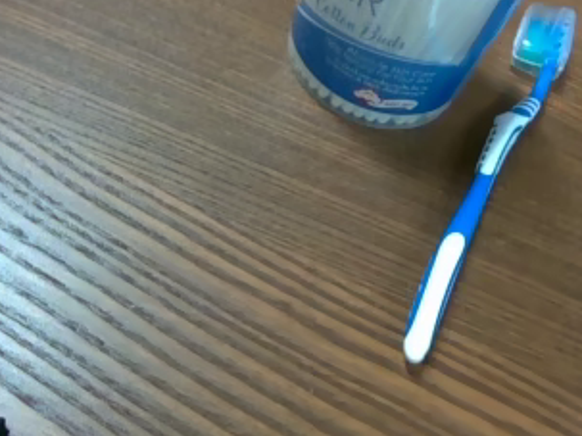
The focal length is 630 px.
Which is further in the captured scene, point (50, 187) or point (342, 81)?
point (342, 81)

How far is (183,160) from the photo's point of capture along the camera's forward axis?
0.739ft

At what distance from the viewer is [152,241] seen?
0.681ft

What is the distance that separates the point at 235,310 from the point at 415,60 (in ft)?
0.344

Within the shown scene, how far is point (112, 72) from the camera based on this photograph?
0.782 feet

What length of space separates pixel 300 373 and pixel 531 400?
7.9 cm

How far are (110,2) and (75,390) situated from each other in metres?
0.155

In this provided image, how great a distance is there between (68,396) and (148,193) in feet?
0.235

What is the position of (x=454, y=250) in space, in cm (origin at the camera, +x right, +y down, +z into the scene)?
(5.6, 1.1, 21.3)

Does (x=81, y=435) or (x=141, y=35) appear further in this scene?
(x=141, y=35)

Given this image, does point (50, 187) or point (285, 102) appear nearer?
point (50, 187)

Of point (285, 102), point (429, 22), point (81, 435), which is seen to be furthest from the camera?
point (285, 102)

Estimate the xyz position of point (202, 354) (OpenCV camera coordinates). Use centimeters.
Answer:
(-2.7, 4.2, 19.3)

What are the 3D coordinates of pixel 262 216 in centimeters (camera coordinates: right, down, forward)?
(-1.0, -0.1, 22.0)

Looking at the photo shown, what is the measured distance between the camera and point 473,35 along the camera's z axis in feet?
0.689

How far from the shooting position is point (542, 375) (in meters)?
0.209

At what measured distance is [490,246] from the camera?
0.756 ft

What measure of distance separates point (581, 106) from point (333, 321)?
0.161 metres

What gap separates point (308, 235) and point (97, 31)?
0.382 feet

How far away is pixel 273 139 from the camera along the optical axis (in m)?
0.236

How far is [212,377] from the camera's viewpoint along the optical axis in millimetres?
189

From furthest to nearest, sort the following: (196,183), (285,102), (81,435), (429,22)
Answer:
(285,102)
(196,183)
(429,22)
(81,435)

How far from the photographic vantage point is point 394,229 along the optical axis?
8.93 inches
